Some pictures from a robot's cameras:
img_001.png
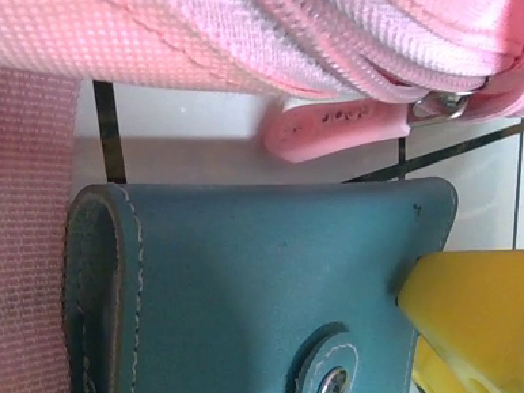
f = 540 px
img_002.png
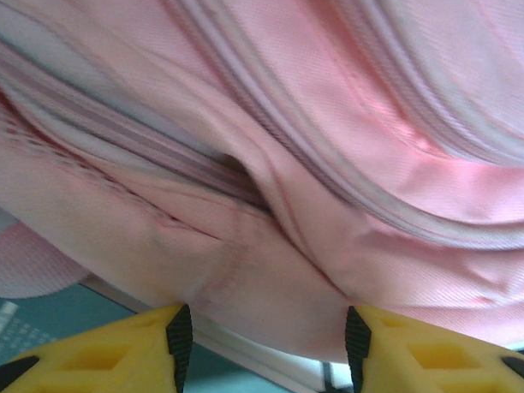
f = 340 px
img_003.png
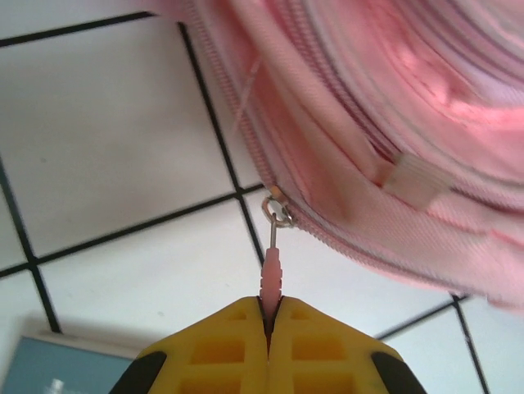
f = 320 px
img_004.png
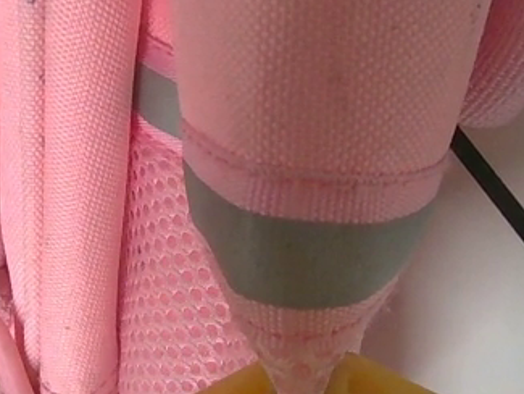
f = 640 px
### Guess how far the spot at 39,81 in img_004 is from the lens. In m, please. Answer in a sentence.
The range from the camera to the spot at 39,81 in img_004 is 0.099 m.

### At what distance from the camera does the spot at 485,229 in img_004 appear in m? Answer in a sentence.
The spot at 485,229 in img_004 lies at roughly 0.116 m from the camera.

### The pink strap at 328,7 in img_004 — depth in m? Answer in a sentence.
The distance between the lens and the pink strap at 328,7 in img_004 is 0.056 m.

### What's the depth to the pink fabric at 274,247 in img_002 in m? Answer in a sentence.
The camera sees the pink fabric at 274,247 in img_002 at a depth of 0.098 m.

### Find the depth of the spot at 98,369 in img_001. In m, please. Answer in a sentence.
The spot at 98,369 in img_001 has a depth from the camera of 0.080 m.

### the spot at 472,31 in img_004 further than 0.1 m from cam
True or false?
False.

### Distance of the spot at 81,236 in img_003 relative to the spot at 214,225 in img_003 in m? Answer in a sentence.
As the crow flies, the spot at 214,225 in img_003 to the spot at 81,236 in img_003 is 0.061 m.

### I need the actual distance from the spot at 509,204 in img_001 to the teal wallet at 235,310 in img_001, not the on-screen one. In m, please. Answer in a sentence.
The straight-line distance between the spot at 509,204 in img_001 and the teal wallet at 235,310 in img_001 is 0.185 m.

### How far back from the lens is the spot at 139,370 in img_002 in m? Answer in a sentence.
The depth of the spot at 139,370 in img_002 is 0.060 m.

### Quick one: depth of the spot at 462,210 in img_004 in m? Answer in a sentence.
The camera sees the spot at 462,210 in img_004 at a depth of 0.119 m.

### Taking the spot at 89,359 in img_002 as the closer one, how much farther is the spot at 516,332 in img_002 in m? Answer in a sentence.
Behind the spot at 89,359 in img_002, at a greater camera distance, sits the spot at 516,332 in img_002, by 0.051 m.

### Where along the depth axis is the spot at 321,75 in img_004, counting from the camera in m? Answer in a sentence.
Seen from the camera, the spot at 321,75 in img_004 lies at a depth of 0.059 m.

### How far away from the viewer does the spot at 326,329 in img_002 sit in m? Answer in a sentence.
From the lens, the spot at 326,329 in img_002 is about 0.102 m away.

